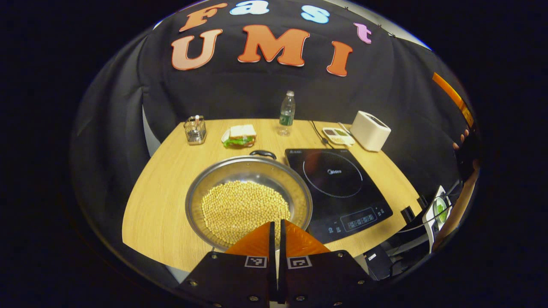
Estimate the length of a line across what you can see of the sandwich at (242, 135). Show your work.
Actual span ~ 8.8 cm
Opposite edges: (229, 136), (256, 135)
Span in pixels = sqrt((256 - 229)**2 + (136 - 135)**2) = 27 px
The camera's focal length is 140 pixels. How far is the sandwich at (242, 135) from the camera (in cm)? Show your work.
Depth = focal length * actual span / span in pixels = 140 * 8.8 / 27 = 45.6 cm
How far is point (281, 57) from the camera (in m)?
0.49
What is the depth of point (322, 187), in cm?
27.8
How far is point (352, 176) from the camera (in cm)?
30.5
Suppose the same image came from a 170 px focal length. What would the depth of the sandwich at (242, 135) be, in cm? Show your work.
Depth = focal length * actual span / span in pixels = 170 * 8.8 / 27 = 55.4 cm
